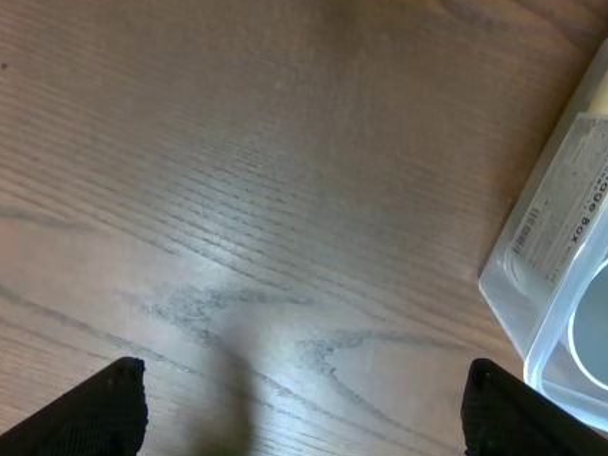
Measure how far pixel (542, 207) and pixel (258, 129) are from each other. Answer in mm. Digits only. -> 157
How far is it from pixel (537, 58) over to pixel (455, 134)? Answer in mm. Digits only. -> 58
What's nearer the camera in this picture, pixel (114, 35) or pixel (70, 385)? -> pixel (114, 35)
